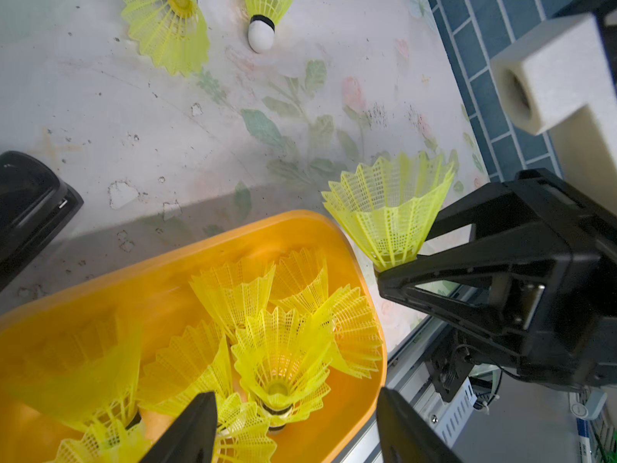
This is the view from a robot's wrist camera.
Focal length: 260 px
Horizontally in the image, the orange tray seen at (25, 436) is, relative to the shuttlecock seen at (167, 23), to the left.
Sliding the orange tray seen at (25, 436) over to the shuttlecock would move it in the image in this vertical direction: up.
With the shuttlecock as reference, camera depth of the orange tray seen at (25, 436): closer.
